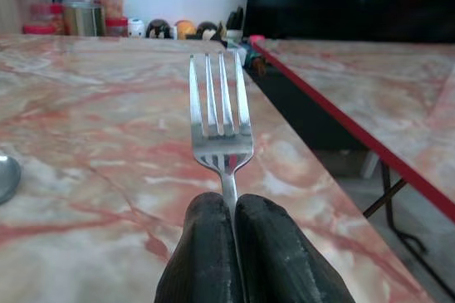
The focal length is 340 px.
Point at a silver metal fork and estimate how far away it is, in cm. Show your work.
Pixel: (223, 152)
Opposite edges: (192, 138), (251, 132)
Span in pixels = sqrt((251 - 192)^2 + (138 - 132)^2) = 59 px
Physical span: about 2.3 cm
Depth = focal length * physical span / span in pixels = 340 * 2.3 / 59 = 13.3 cm
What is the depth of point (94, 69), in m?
0.561
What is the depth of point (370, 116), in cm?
45.2
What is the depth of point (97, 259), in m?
0.216
